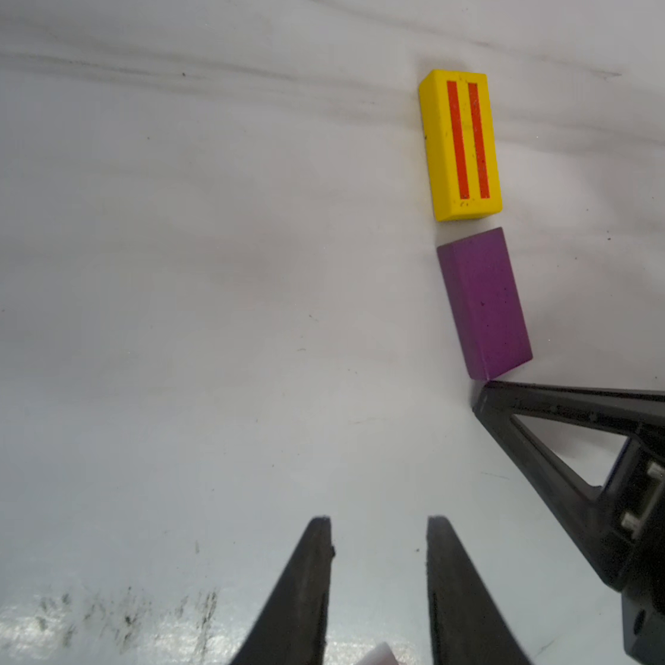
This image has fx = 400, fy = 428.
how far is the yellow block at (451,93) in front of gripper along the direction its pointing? 129 mm
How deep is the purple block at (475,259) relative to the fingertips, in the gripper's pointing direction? 103 mm
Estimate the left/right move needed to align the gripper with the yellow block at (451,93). right by 30 mm
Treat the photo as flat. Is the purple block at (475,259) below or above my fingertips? above
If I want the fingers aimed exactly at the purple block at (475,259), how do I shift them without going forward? right by 41 mm, up by 30 mm
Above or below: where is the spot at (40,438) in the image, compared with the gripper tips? above
